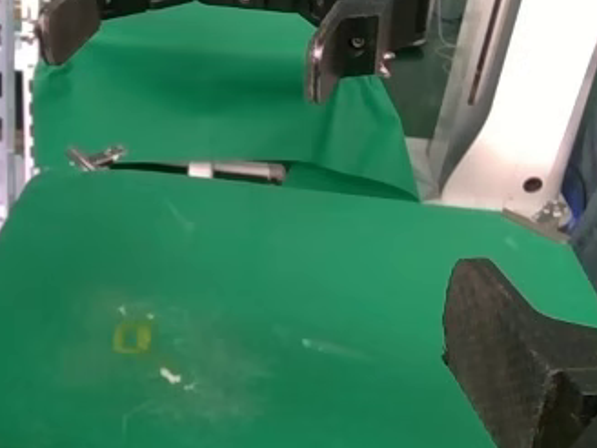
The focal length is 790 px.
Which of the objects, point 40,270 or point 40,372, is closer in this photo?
point 40,372

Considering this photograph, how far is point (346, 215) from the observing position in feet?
2.864

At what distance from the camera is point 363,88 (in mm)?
1331

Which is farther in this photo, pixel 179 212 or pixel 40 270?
pixel 179 212

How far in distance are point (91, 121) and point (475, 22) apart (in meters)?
0.982

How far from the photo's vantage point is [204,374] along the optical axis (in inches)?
24.93

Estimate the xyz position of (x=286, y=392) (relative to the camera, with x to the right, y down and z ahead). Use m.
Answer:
(-0.012, 0.133, 0.636)

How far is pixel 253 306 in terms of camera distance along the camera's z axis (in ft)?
2.357

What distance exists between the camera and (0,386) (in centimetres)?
58.0

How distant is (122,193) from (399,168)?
0.594m

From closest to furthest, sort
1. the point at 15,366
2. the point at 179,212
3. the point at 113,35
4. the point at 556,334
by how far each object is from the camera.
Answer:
the point at 556,334 → the point at 15,366 → the point at 179,212 → the point at 113,35

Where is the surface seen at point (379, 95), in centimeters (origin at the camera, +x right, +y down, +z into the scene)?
(12.2, -20.6, 132.1)

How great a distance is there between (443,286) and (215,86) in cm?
66.4

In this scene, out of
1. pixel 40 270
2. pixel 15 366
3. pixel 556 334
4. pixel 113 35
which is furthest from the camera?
pixel 113 35

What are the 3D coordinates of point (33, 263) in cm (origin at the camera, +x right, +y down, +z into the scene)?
(-24.7, 3.7, 71.2)

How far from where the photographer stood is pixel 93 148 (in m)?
1.359

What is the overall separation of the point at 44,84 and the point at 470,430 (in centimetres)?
91.4

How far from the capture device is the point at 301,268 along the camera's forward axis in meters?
0.778

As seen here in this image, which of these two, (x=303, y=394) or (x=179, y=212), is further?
(x=179, y=212)

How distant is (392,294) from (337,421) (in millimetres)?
181

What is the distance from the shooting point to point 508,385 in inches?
5.64

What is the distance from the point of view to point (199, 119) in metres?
1.358

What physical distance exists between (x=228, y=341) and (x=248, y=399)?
67 mm
